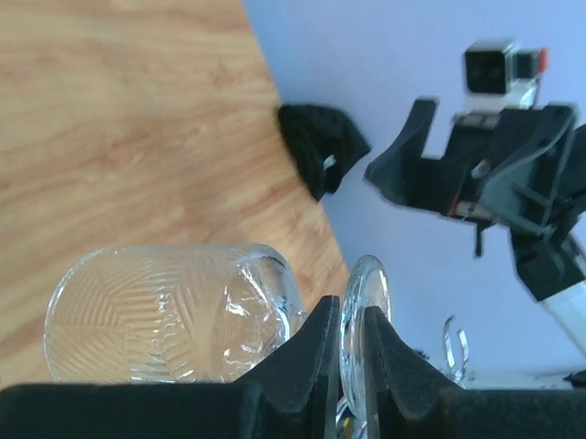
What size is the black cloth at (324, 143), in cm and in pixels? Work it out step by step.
Physical size ≈ 13.6 cm
Edges: (302, 105), (344, 176)
Size in the image = √((344 - 302)² + (176 - 105)²) = 82 px
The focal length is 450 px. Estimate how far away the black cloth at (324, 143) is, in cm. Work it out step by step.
Depth = focal length · physical size / size in the image = 450 · 13.6 / 82 = 74.6 cm
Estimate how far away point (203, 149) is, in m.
0.53
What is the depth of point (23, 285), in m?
0.31
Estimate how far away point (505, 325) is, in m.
0.89
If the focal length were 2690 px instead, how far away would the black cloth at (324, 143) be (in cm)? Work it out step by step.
Depth = focal length · physical size / size in the image = 2690 · 13.6 / 82 = 446.1 cm
